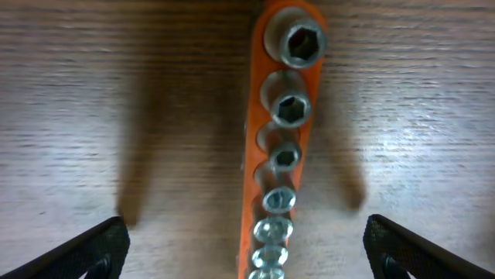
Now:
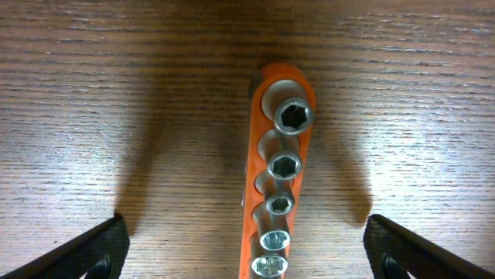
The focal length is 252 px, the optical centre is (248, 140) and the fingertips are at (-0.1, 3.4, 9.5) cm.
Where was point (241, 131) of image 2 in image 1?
[240, 80]
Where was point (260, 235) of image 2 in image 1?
[264, 195]
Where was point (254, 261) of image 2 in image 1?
[256, 226]
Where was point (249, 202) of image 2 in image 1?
[250, 163]
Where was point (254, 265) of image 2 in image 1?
[257, 231]
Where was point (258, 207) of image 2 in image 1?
[260, 166]
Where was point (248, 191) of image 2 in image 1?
[249, 151]
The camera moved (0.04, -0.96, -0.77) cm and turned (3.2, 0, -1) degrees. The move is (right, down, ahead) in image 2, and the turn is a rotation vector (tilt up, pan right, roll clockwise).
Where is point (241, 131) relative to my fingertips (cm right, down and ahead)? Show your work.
In image 1: (240, 80)
Lens distortion: small
Without the rotation = (240, 80) rotated by (-3.2, 0, 1) degrees = (241, 95)
Disparity in y = 95 - 131 = -36 px
Pixels from centre = 95 - 140 = -45 px
Depth = (focal length * move down - pixels from centre * move ahead) / disparity = (252 * (-0.96) - (-45) * (-0.77)) / (-36) = (-241.92 - 34.65) / (-36) = -276.57 / (-36) = 7.7 cm
Right of the camera = (x - centre x) * depth / focal length = (241 - 248) * 7.7 / 252 = -0.2 cm
Down from the camera = (y - centre y) * depth / focal length = (131 - 140) * 7.7 / 252 = -0.3 cm
From the fingertips = (right, down, depth) - fingertips = (-0.2, -0.3, 7.7) - (-0.1, 3.4, 9.5) = (-0.1, -3.7, -1.8) cm
Would the fingertips close on that exact spot? no
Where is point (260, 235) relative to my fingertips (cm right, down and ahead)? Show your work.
In image 1: (264, 195)
Lens distortion: small
Without the rotation = (264, 195) rotated by (-3.2, 0, 1) degrees = (263, 210)
Disparity in y = 210 - 235 = -25 px
Pixels from centre = 210 - 140 = 70 px
Depth = (focal length * move down - pixels from centre * move ahead) / disparity = (252 * (-0.96) - 70 * (-0.77)) / (-25) = (-241.92 - (-53.9)) / (-25) = -188.02 / (-25) = 7.5 cm
Right of the camera = (x - centre x) * depth / focal length = (260 - 248) * 7.5 / 252 = 0.4 cm
Down from the camera = (y - centre y) * depth / focal length = (235 - 140) * 7.5 / 252 = 2.8 cm
From the fingertips = (right, down, depth) - fingertips = (0.4, 2.8, 7.5) - (-0.1, 3.4, 9.5) = (0.5, -0.6, -2.0) cm
Would the fingertips close on that exact spot? maybe
